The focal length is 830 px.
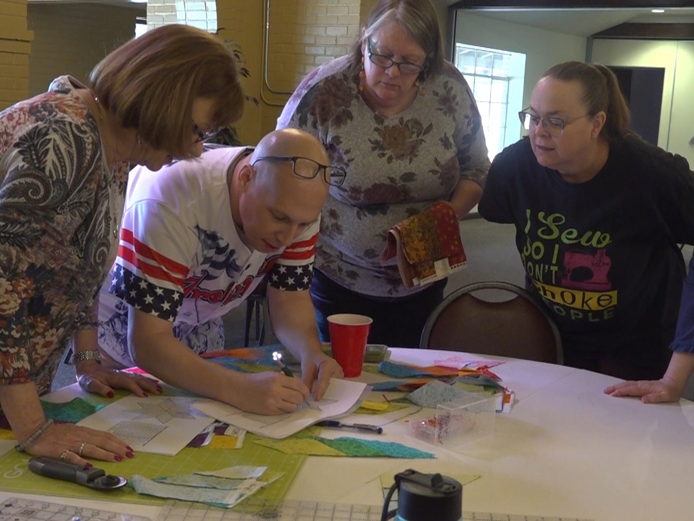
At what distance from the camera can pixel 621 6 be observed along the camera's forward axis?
26.1ft

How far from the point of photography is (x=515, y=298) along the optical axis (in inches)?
90.2

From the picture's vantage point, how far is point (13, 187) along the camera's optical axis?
4.17 feet

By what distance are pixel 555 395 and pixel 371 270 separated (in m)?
0.80

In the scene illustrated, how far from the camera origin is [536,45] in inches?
394

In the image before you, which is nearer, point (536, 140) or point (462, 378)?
point (462, 378)

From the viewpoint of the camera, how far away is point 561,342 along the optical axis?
2208 mm

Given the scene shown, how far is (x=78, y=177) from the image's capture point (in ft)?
4.39

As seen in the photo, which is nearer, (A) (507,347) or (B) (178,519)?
(B) (178,519)

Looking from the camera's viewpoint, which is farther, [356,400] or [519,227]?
[519,227]

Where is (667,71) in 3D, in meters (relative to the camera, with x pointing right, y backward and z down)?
(3.54, -8.97, -2.09)

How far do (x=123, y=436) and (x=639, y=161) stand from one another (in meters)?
1.46

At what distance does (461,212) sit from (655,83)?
7.45 meters

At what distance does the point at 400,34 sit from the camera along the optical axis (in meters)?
2.20

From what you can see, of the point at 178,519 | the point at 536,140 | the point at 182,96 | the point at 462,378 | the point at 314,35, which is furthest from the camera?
the point at 314,35

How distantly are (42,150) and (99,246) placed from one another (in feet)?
0.79

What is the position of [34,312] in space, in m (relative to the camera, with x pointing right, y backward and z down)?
(-0.52, -1.42, 0.09)

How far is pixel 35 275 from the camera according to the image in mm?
1335

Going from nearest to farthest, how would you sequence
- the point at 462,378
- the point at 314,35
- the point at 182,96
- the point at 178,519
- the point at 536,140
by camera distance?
the point at 178,519, the point at 182,96, the point at 462,378, the point at 536,140, the point at 314,35

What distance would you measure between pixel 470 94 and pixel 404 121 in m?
0.26

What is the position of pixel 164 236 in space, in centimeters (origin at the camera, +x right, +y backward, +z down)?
(-36, -166, -5)

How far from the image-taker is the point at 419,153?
2371 millimetres

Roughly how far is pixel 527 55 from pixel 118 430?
943 centimetres
